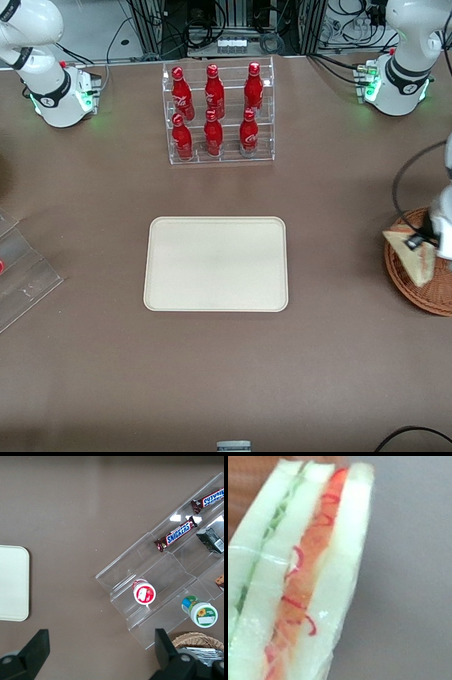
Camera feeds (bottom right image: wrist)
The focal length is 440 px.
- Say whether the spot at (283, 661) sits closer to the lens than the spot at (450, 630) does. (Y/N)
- Y
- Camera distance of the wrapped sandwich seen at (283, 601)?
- 0.143 metres
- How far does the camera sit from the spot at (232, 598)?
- 0.141 metres
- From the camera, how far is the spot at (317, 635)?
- 0.144 metres
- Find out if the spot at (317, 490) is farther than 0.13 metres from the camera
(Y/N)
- Y
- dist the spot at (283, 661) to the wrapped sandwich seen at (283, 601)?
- 0.020 metres
